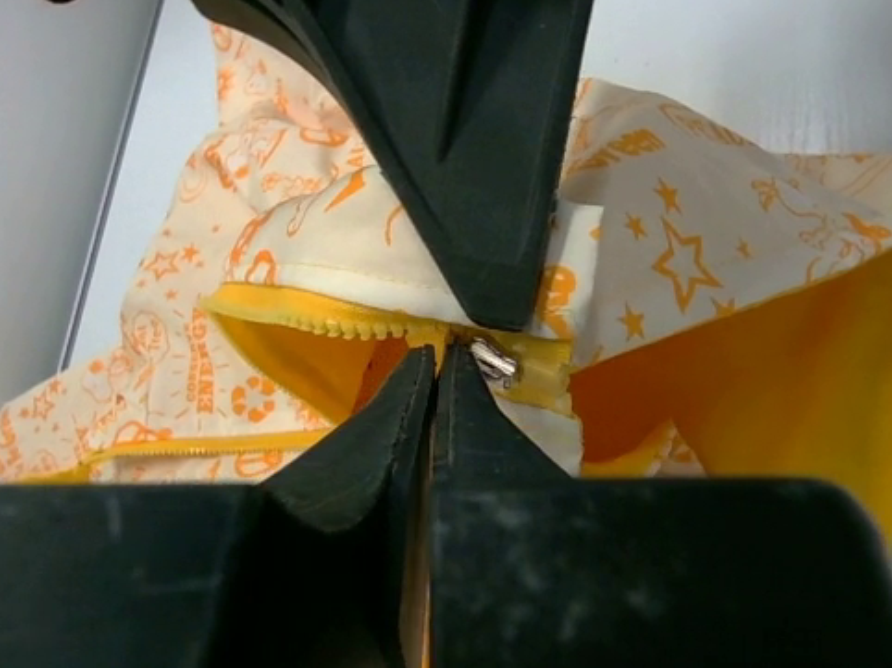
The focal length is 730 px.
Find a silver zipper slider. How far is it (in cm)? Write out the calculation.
Location: (500, 369)
Edges: (471, 348), (516, 380)
Size in the image = √((516 - 471)² + (380 - 348)²) = 55 px
Physical size ≈ 1.2 cm
Depth = focal length · physical size / size in the image = 730 · 1.2 / 55 = 15.9 cm
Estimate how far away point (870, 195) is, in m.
0.289
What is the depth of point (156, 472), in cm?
49.2
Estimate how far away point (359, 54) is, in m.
0.144
